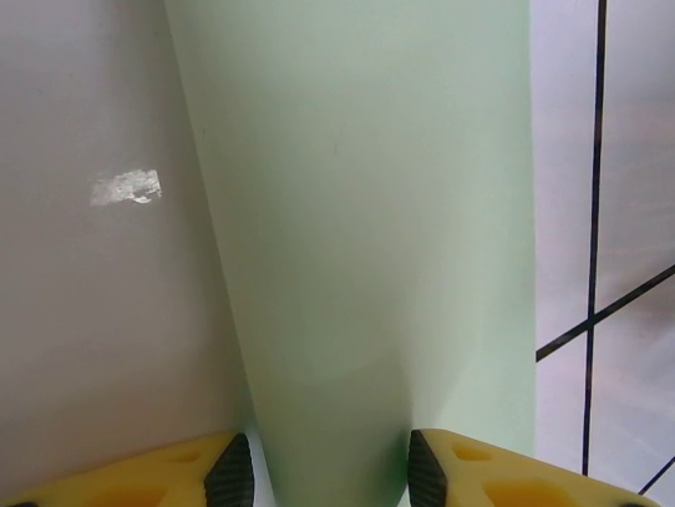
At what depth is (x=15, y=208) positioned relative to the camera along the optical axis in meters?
0.064

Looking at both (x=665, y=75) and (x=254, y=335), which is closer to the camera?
(x=254, y=335)

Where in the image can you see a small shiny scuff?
[125,188]

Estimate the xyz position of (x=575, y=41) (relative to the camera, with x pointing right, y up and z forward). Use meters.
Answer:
(0.060, 0.053, 0.127)

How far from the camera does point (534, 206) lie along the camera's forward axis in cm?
13.0

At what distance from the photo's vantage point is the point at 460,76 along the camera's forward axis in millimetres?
101

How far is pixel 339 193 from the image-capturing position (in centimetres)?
8.5

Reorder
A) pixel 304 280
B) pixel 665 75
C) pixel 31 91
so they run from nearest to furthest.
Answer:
pixel 31 91 < pixel 304 280 < pixel 665 75

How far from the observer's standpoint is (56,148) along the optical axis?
0.214 ft

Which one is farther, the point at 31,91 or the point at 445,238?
the point at 445,238

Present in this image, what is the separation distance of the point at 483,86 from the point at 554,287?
6.6 centimetres

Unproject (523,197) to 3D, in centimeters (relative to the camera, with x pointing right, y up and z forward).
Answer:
(4.6, 1.4, 12.3)

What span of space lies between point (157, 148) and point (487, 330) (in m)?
0.087

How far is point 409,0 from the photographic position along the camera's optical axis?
0.089 meters

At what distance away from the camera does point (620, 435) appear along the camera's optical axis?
0.622 ft

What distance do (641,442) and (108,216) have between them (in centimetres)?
22.2

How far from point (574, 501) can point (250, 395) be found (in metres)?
0.054

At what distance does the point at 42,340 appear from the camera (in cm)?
6.8
